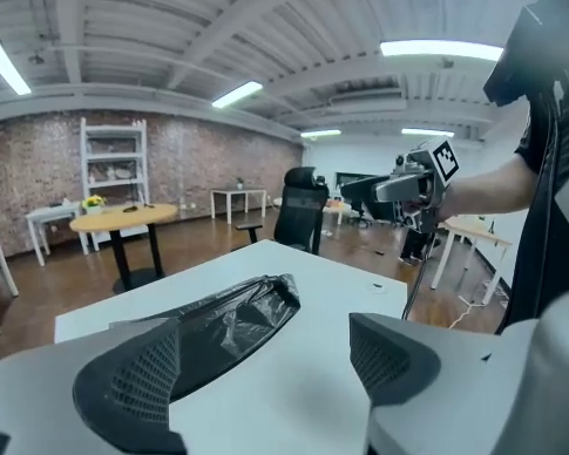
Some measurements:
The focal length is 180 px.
Input: Please tell me the depth of point column 261, row 66 as seen from the camera. No need to be exact.
Output: Estimated at 2.4 m.
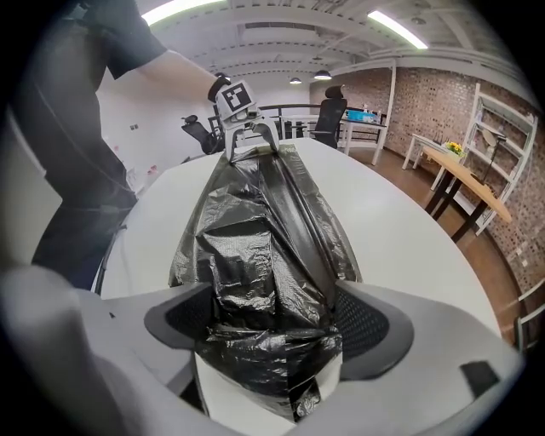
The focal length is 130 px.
Input: Please tell me the depth of point column 263, row 232 as seen from the camera. No need to be exact.
Output: Estimated at 0.1 m.
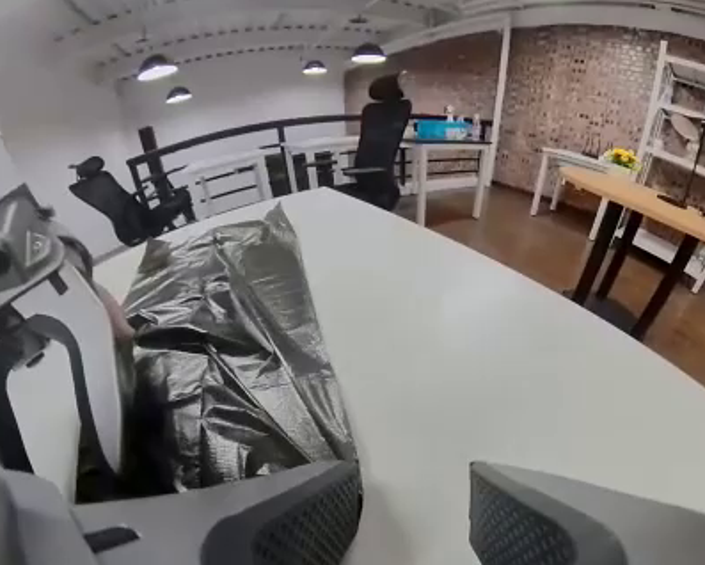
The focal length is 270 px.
Input: Please tell me the depth of point column 528, row 148 as seen from the camera. No need to be exact.
Output: Estimated at 3.1 m.
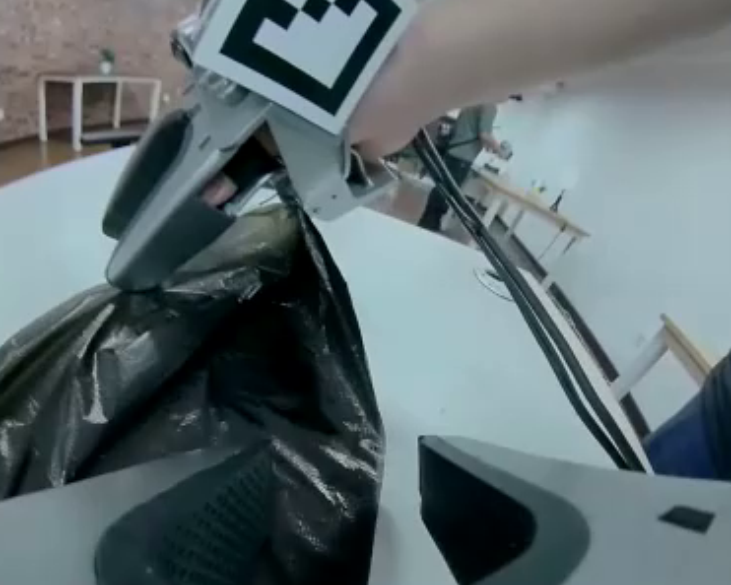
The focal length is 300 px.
Input: Please tell me the depth of point column 335, row 62 as seen from the camera. No need to be exact.
Output: Estimated at 0.1 m.
